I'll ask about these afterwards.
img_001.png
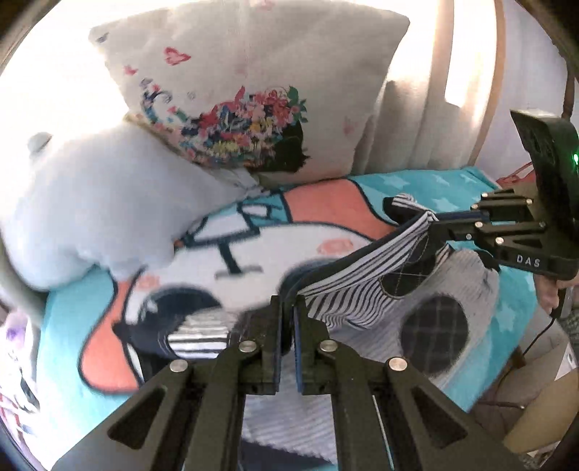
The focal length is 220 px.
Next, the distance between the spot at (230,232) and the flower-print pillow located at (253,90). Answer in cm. ~17.6 centimeters.
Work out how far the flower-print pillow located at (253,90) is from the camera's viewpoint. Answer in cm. ~17.9 centimeters.
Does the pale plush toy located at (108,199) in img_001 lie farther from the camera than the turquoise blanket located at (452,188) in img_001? Nope.
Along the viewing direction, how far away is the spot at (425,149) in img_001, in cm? ~41.1 centimeters.
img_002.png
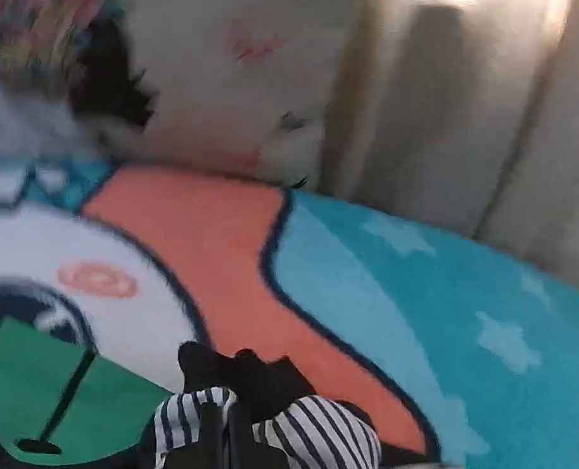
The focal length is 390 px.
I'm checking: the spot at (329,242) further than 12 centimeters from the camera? Yep.
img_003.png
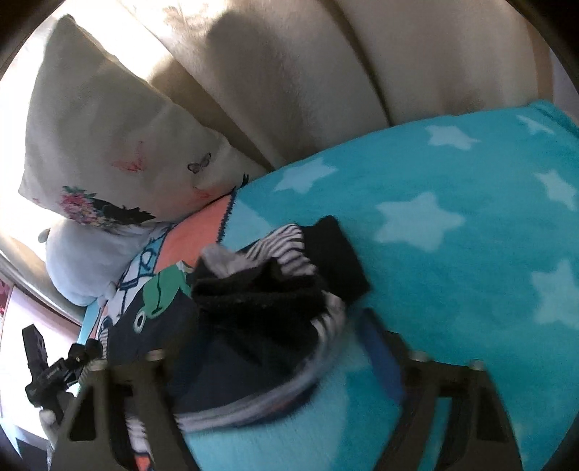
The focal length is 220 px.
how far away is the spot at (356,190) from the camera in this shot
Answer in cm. ~18.6 centimeters.
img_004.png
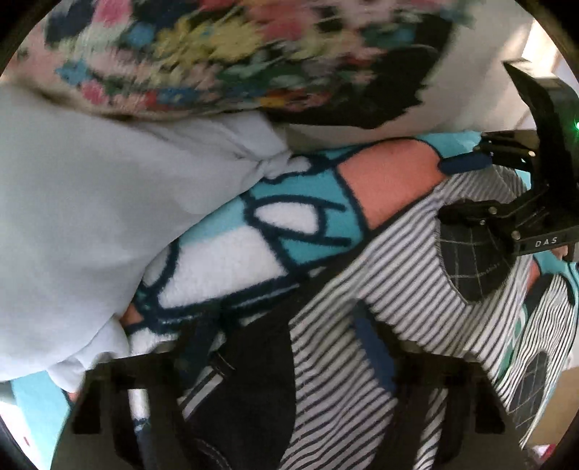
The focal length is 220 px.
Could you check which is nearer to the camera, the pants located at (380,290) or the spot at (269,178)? The pants located at (380,290).
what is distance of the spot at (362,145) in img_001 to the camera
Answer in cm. ~35.7 centimeters.
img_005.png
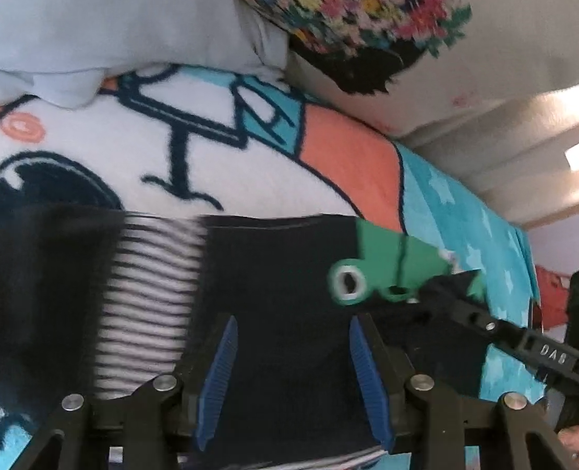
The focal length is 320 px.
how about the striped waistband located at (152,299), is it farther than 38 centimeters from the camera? Nope.
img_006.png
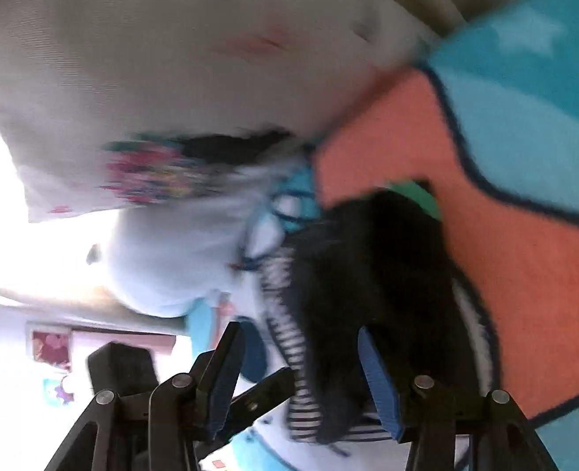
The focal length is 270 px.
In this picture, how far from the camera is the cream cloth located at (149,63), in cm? ~8.5 centimeters.
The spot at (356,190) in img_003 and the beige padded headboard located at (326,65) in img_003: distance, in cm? ~11.8 centimeters.
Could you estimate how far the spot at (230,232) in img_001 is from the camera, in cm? ~28.4 centimeters.
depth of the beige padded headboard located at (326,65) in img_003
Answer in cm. ~14.4 centimeters.
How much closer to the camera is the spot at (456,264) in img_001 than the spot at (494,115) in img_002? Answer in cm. 3.9 centimeters.
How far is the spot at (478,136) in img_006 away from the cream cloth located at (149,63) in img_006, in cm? ~16.7 centimeters.
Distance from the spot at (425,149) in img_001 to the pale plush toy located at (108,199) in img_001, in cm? ~58.7 centimeters.
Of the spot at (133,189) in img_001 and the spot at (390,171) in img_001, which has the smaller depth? The spot at (133,189) in img_001.
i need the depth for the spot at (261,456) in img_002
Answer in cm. ~8.2 centimeters.
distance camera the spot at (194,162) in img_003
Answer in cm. ~22.3 centimeters.
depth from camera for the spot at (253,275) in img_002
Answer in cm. ~23.3 centimeters.
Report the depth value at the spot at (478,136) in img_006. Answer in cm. ~11.9 centimeters.
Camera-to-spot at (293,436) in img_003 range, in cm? ~10.2 centimeters.
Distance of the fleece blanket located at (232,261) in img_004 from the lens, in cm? ~12.5 centimeters.
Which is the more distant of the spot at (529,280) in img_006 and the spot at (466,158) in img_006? The spot at (466,158) in img_006.
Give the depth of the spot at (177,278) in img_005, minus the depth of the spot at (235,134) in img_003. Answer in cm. -5.8 centimeters.
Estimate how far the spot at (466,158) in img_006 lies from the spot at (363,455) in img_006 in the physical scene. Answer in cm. ~20.7 centimeters.
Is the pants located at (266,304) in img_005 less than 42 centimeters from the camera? Yep.
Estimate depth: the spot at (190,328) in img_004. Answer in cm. ~8.4 centimeters.
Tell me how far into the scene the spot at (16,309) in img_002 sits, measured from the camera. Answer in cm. ~16.7 centimeters.
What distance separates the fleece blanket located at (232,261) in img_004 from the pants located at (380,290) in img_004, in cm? ~8.8 centimeters.
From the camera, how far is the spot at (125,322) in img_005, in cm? ~14.4 centimeters.
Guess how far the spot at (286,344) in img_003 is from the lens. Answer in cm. ~9.8 centimeters.
